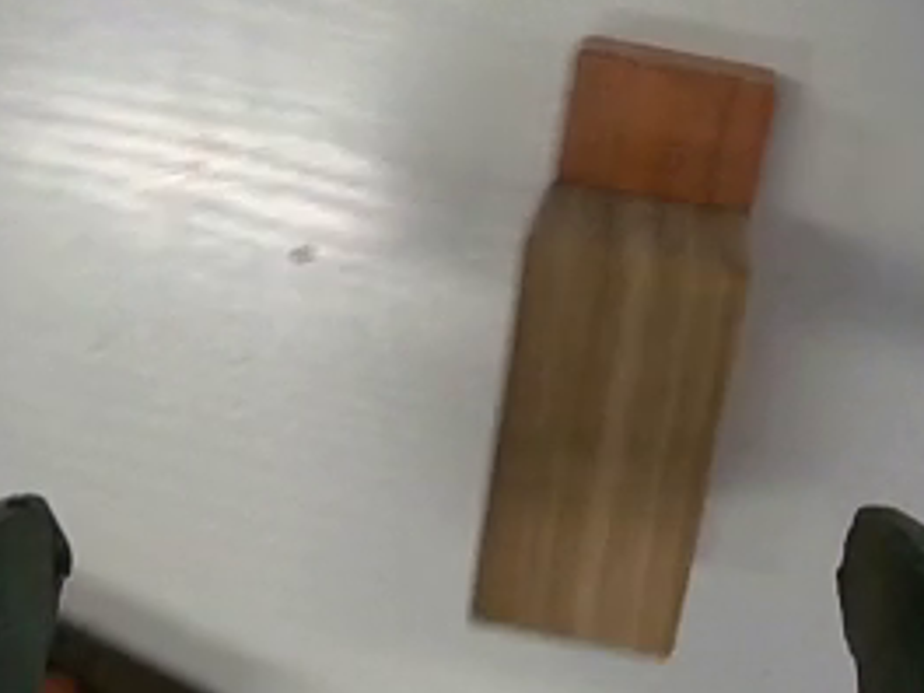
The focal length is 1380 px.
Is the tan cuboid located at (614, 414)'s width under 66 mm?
Yes
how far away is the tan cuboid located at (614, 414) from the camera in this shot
18.3 cm
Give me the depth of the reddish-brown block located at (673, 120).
19.7 cm
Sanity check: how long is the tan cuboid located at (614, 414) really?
8.4 cm
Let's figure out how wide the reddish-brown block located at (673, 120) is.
2.1 cm
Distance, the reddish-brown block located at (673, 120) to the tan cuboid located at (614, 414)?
4.5 cm
